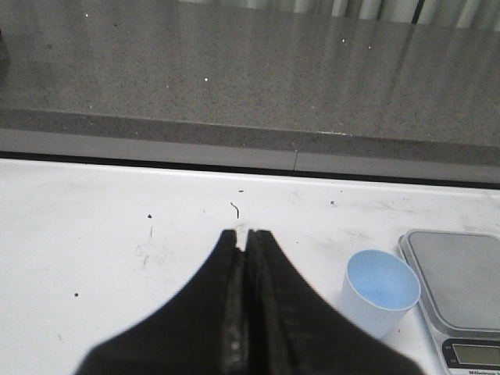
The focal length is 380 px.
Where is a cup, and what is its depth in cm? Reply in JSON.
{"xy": [380, 288], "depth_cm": 45.1}
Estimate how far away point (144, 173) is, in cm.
62.6
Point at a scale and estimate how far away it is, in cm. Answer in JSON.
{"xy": [455, 266], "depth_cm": 47.9}
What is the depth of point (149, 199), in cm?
57.9
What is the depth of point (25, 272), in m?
0.462
